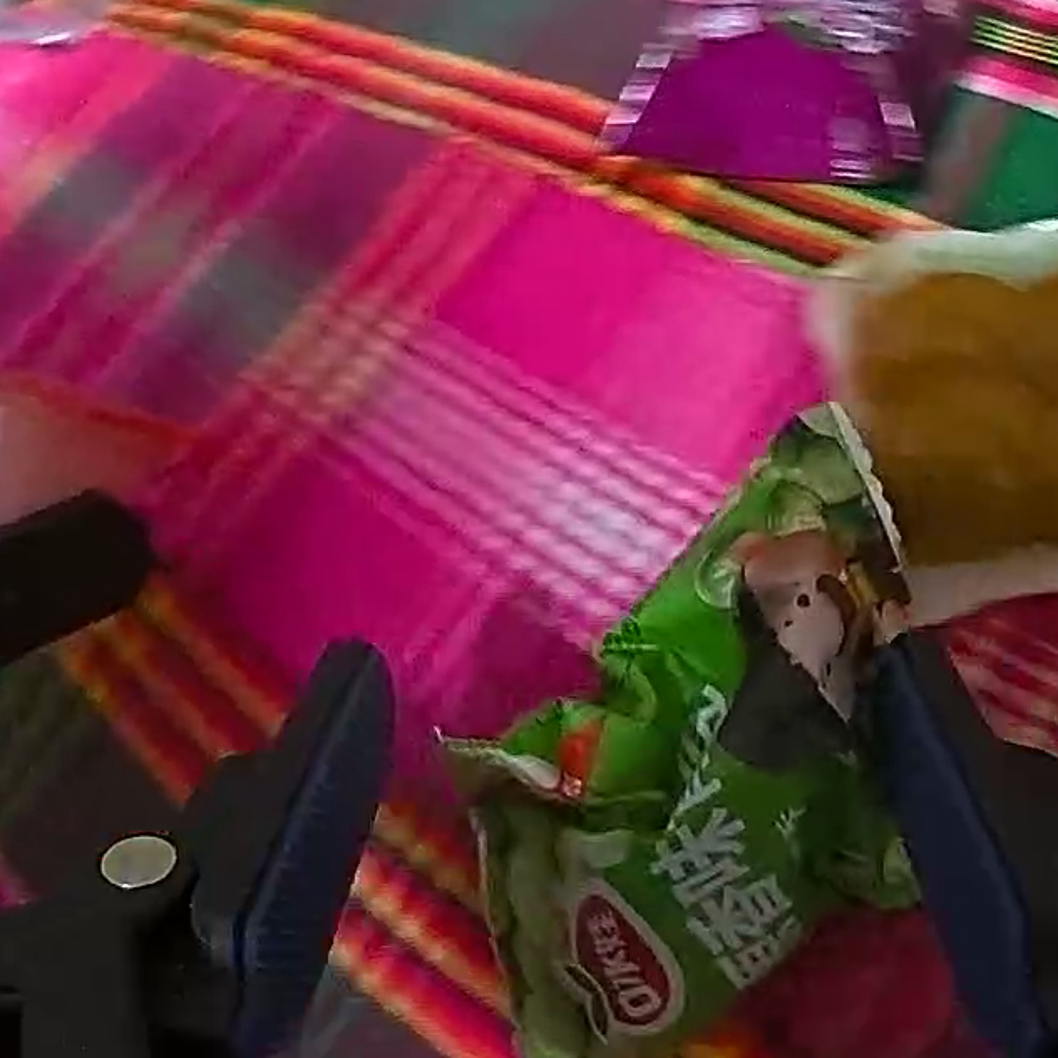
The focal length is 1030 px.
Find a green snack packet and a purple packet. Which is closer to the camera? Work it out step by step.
Green snack packet: pixel (672, 826), depth: about 10.8 cm
Purple packet: pixel (801, 69), depth: about 16.9 cm
Comparison: 10.8 < 16.9
Closer to the camera: green snack packet
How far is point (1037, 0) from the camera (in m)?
0.208
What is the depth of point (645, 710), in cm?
11.6
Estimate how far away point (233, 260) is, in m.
0.217
